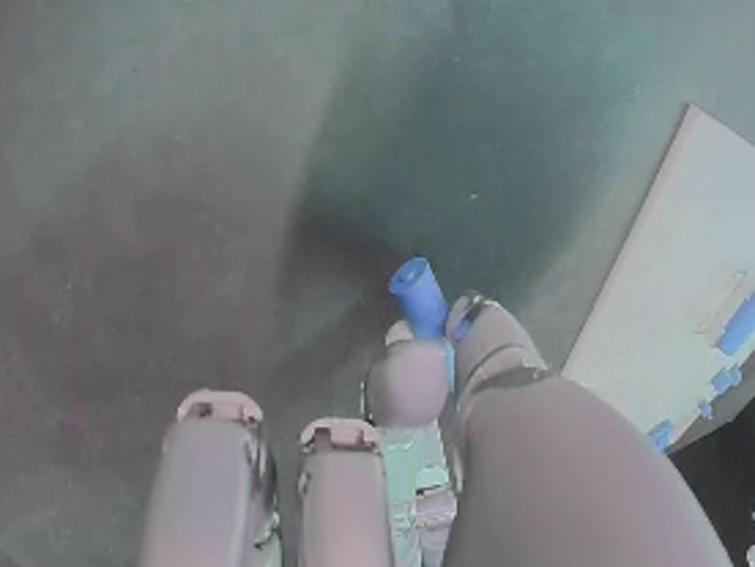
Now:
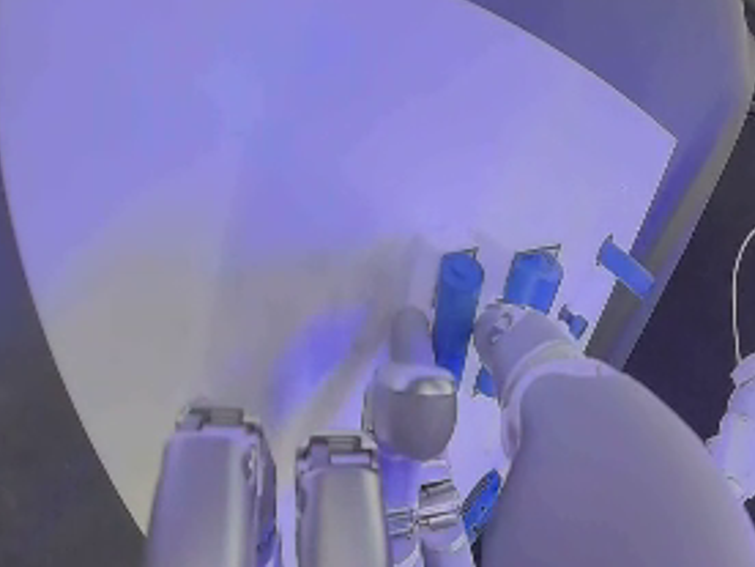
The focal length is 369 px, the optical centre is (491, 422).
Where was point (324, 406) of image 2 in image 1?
[667, 315]
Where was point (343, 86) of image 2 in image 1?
[740, 189]
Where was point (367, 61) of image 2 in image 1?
[748, 182]
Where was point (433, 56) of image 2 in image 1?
out of view
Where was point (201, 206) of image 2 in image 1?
[693, 214]
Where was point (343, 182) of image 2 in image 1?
[724, 223]
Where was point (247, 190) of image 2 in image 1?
[705, 215]
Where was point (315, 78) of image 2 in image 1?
[736, 184]
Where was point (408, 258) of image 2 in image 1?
[723, 261]
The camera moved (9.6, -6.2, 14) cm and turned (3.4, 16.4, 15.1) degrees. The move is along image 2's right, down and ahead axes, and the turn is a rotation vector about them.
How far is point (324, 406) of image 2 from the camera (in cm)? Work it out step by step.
Same point in image 1: (667, 315)
Lens distortion: too large to triangulate
Depth ~ 12.8 cm
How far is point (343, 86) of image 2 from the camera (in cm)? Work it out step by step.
Same point in image 1: (740, 189)
Lens distortion: too large to triangulate
Depth ~ 7.1 cm
